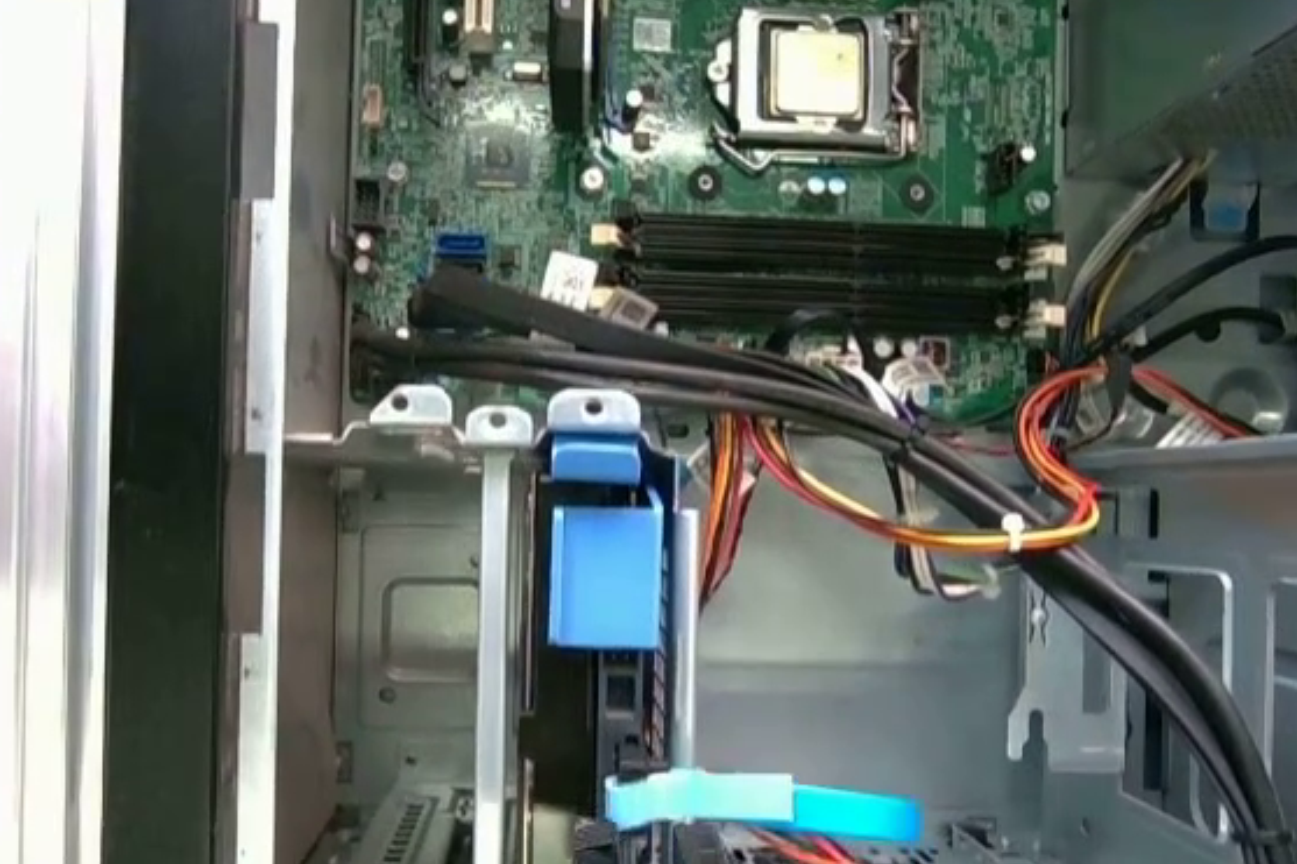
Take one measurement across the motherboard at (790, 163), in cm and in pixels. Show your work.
True size: about 24.7 cm
Opposite edges: (352, 147), (1054, 174)
Size in pixels = sqrt((1054 - 352)^2 + (174 - 147)^2) = 703 px
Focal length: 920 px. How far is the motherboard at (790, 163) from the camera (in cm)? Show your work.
Depth = focal length * true size / size in pixels = 920 * 24.7 / 703 = 32.3 cm
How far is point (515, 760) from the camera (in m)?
0.18
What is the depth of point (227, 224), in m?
0.15
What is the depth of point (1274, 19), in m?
0.24
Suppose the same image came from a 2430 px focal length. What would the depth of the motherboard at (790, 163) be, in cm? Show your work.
Depth = focal length * true size / size in pixels = 2430 * 24.7 / 703 = 85.4 cm
